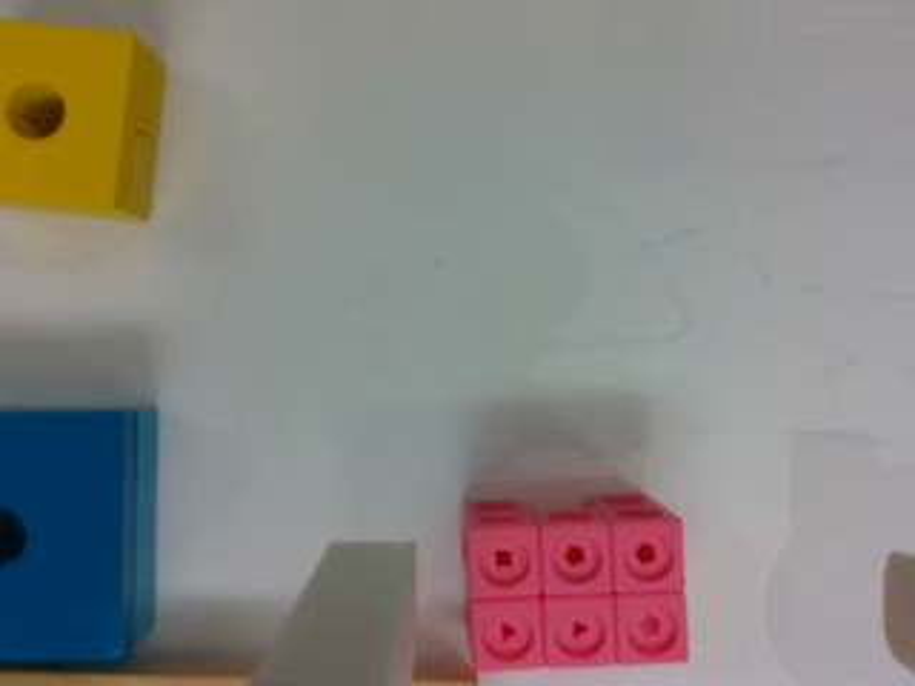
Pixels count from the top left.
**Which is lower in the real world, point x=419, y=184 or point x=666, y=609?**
point x=419, y=184

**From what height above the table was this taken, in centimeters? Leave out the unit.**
27.8

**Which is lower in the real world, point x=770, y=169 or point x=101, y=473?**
point x=770, y=169

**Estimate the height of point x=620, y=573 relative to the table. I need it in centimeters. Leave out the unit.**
3.9

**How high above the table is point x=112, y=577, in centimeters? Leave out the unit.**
2.9

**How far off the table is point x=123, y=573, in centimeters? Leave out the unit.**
2.9

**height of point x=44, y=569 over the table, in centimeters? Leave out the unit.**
2.9

